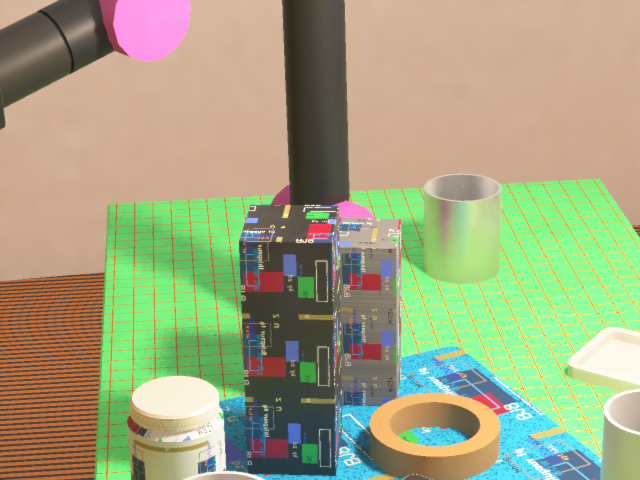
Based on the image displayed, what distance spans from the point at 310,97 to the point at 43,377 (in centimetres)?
192.1

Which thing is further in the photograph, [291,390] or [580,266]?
[580,266]

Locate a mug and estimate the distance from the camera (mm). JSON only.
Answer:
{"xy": [462, 228], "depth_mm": 1752}

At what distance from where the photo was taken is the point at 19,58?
4.486ft

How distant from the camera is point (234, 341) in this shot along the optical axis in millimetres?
1664

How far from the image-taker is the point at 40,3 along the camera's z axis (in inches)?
141.70

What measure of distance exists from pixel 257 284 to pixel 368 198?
64.7 centimetres

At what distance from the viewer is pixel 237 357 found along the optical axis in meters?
1.633

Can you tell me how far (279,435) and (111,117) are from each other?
7.801 ft

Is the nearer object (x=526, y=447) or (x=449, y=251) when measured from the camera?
(x=526, y=447)

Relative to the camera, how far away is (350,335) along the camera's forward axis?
151.2cm

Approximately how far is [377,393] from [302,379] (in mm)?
152

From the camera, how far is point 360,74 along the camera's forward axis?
3.783 m

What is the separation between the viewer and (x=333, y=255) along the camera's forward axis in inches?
53.65

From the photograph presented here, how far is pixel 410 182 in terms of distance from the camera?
3.902m

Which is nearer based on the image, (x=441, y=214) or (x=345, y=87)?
(x=345, y=87)

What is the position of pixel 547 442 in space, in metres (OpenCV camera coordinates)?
(0.192, 0.171, 1.473)

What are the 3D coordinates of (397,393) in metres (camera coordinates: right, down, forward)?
(0.069, 0.136, 1.545)
